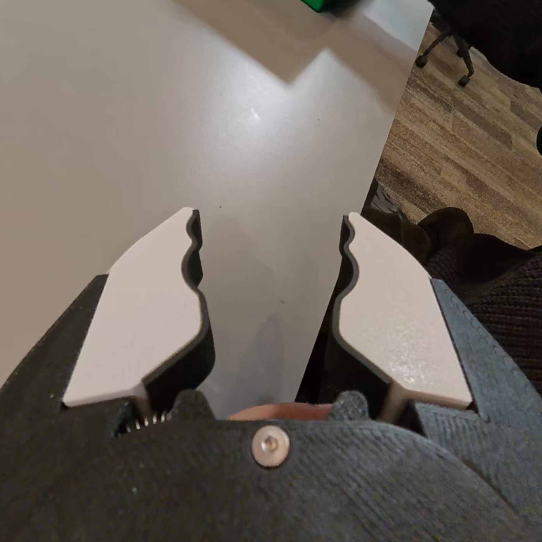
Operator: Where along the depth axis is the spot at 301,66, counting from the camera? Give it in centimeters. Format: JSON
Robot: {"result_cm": 26.3}
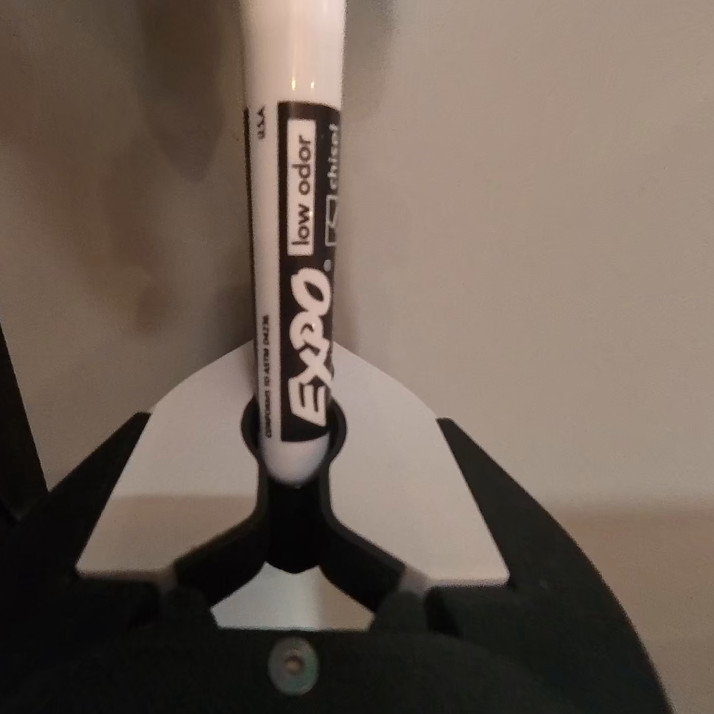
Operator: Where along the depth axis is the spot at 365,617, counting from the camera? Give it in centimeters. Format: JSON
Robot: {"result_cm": 18.1}
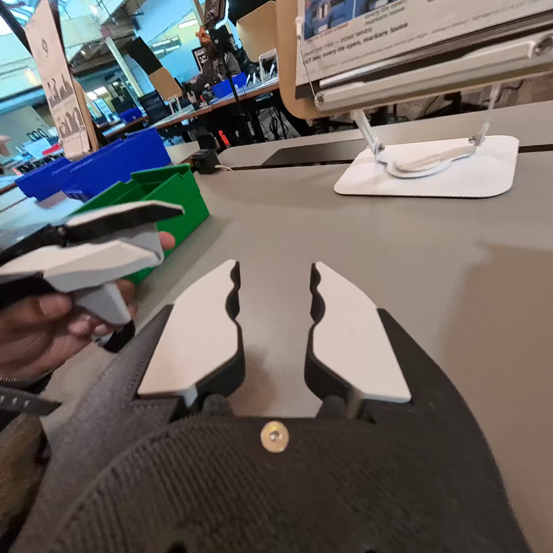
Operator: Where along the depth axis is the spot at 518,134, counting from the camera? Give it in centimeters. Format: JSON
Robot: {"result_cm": 34.7}
